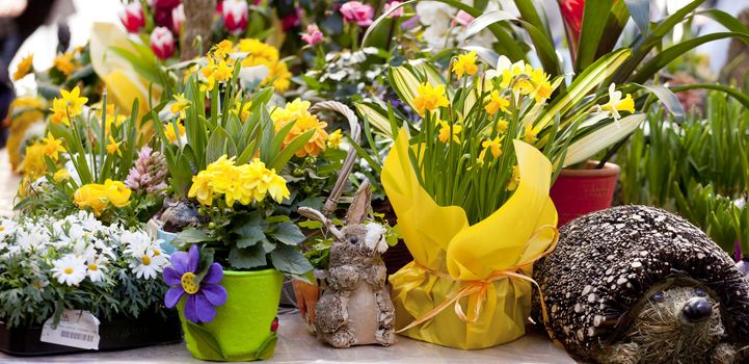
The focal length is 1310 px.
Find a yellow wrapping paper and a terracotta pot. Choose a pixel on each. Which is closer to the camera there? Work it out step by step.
Yellow wrapping paper: pixel (469, 256), depth ≈ 139.7 cm
Terracotta pot: pixel (584, 190), depth ≈ 164.5 cm
Comparison: 139.7 < 164.5
Answer: yellow wrapping paper
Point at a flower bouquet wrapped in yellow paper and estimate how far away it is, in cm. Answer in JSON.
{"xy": [474, 196], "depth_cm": 142.6}
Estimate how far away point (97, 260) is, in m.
1.344
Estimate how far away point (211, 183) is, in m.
1.305
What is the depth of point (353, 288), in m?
1.381
